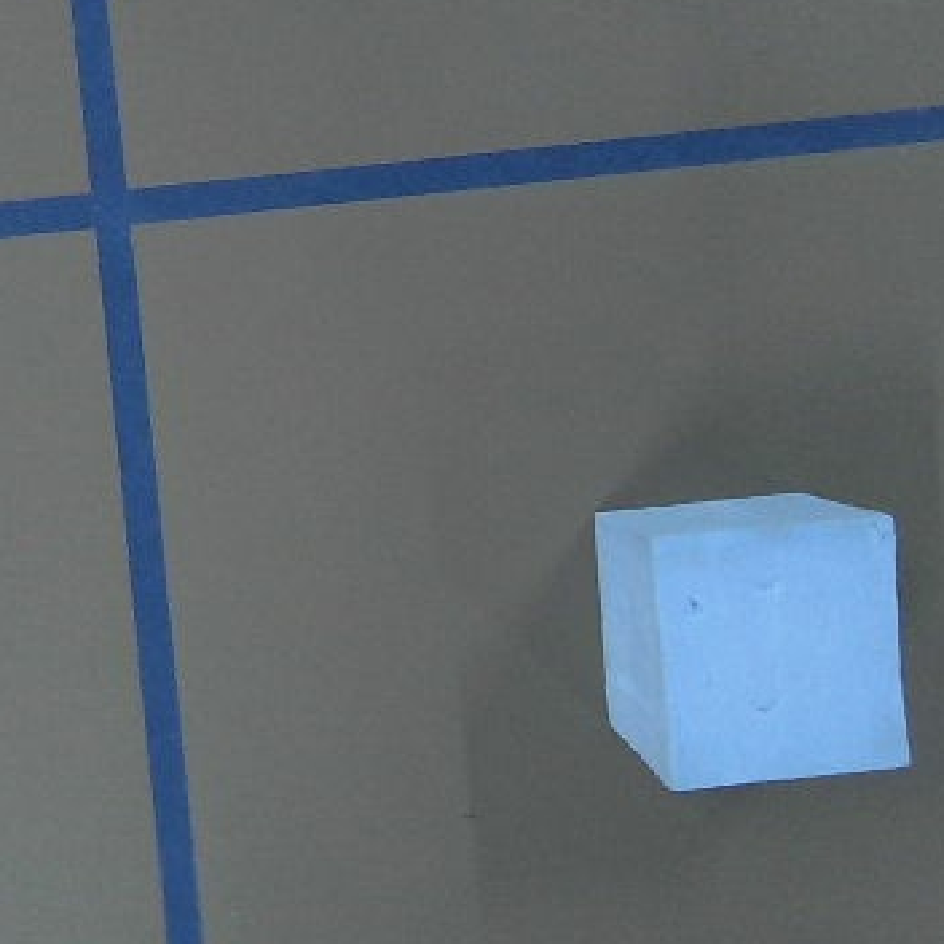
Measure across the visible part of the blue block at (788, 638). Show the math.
Real size ≈ 7.6 cm
Edges: (604, 651), (895, 631)
Size in the image = √((895 − 604)² + (651 − 631)²) = 292 px
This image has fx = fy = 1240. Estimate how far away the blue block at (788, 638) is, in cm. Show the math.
Distance = focal length × real size / size in the image = 1240 × 7.6 / 292 = 32.3 cm
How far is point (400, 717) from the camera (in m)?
0.36
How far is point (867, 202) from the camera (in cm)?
35.9
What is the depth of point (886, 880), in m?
0.36
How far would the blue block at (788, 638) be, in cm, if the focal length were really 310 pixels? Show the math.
Distance = focal length × real size / size in the image = 310 × 7.6 / 292 = 8.1 cm
